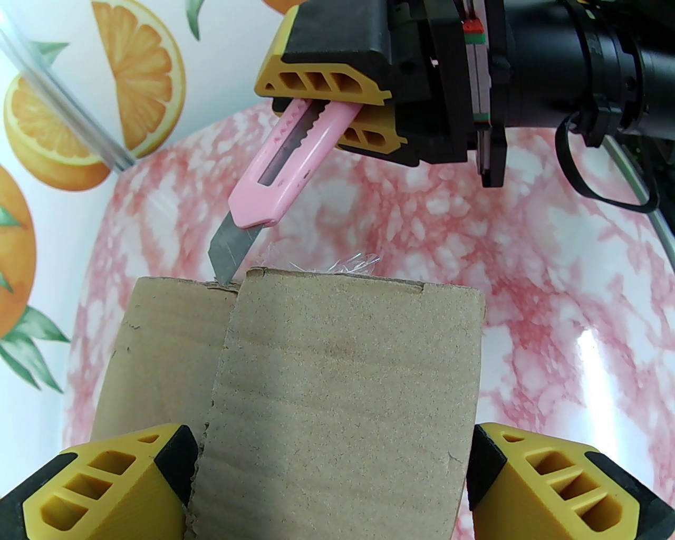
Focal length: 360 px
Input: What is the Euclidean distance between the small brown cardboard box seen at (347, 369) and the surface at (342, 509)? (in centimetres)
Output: About 3.4cm
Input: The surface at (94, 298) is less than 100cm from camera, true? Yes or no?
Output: Yes
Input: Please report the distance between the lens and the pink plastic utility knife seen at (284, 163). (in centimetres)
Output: About 12.5cm
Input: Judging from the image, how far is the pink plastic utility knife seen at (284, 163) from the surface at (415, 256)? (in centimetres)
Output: About 18.2cm
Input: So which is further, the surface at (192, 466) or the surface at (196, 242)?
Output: The surface at (196, 242)
